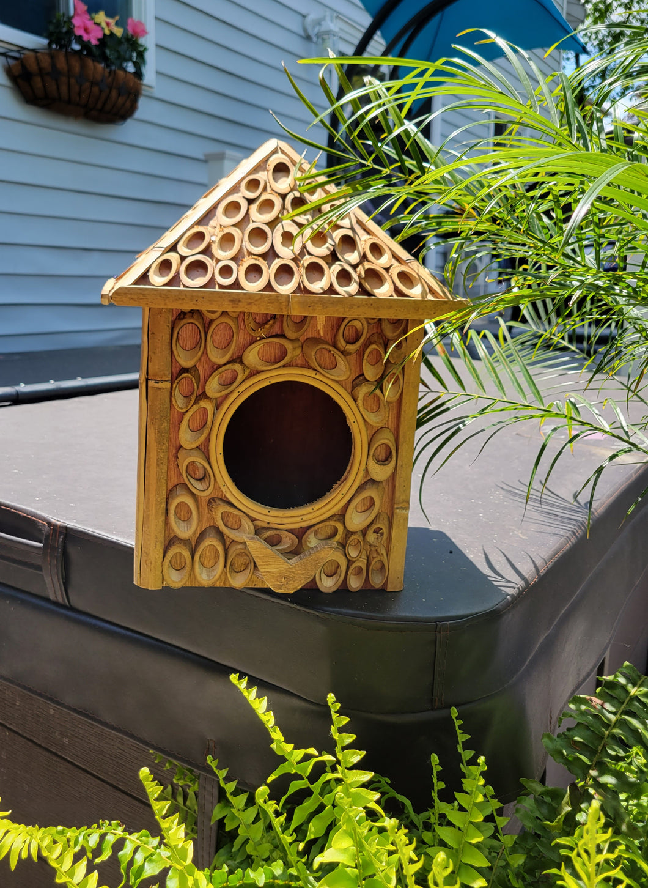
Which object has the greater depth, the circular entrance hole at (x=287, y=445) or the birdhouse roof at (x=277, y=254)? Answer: the circular entrance hole
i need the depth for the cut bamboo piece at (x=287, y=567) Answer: roughly 68.9 centimeters
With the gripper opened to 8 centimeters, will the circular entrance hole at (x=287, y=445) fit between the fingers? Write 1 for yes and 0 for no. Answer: 0
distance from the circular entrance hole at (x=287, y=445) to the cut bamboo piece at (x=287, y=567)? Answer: roughly 15.3 centimeters
